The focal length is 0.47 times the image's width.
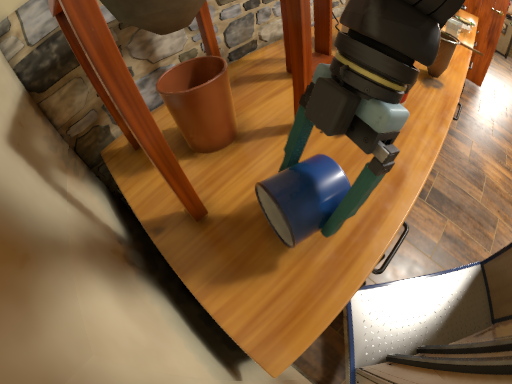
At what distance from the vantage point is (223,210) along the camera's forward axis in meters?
0.361

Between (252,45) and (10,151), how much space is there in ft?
2.283

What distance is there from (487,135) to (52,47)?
106.11 inches

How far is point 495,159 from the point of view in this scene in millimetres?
1249

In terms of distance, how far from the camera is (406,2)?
0.100 metres

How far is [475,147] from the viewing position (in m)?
1.342

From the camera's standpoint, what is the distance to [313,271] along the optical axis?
0.291m

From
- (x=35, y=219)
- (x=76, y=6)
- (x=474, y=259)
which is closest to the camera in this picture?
(x=76, y=6)

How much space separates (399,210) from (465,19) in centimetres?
187.4

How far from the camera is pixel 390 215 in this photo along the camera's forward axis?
315 mm

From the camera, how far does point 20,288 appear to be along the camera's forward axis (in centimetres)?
8.4

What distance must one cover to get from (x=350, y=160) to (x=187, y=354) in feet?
1.219

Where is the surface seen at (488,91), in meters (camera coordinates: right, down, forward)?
(2.782, -1.203, 1.734)

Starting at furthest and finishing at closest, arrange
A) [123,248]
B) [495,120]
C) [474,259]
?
1. [495,120]
2. [474,259]
3. [123,248]

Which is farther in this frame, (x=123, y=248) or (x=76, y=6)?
(x=123, y=248)

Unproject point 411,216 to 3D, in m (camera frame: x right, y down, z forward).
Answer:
(0.878, 0.138, 1.161)

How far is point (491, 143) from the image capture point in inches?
52.66

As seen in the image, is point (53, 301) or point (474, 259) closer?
point (53, 301)

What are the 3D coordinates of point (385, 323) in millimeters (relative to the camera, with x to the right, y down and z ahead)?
(519, 527, 769)

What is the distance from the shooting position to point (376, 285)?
86.5cm

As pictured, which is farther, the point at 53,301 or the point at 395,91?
the point at 395,91

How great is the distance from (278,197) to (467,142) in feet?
6.813

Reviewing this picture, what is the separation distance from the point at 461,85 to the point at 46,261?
919 mm
